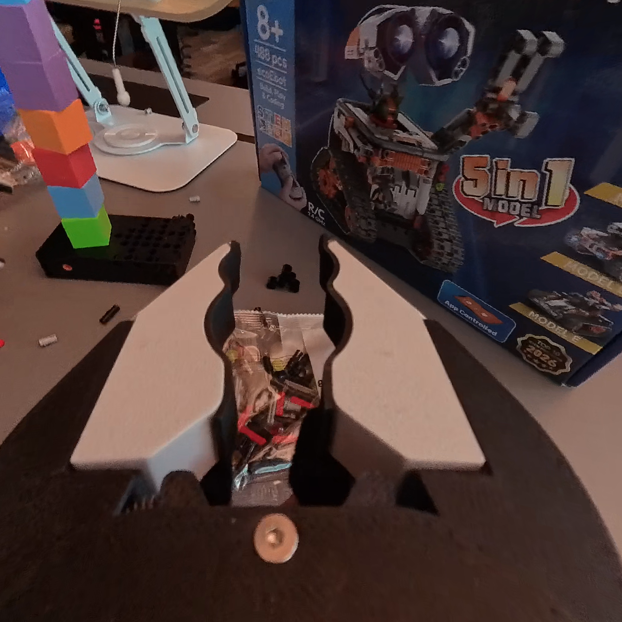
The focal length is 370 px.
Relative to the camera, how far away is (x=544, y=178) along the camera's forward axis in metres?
0.189

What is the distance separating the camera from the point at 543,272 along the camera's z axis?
219 mm

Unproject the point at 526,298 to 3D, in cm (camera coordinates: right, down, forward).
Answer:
(12.7, -1.0, 23.7)

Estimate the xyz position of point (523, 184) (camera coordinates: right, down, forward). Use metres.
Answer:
(0.108, -0.067, 0.198)

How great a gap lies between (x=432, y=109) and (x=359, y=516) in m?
0.217

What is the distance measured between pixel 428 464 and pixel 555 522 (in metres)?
0.018

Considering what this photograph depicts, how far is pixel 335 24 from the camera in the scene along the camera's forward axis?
21.9 centimetres

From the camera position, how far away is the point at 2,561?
0.050 meters

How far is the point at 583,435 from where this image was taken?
9.46 inches

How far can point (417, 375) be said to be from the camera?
0.082 m

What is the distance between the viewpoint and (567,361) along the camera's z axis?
24.4 cm

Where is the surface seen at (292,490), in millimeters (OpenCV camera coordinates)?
(-11, 89, 197)

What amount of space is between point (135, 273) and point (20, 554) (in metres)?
0.250

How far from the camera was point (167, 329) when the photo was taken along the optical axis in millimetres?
87

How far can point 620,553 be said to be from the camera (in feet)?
0.665
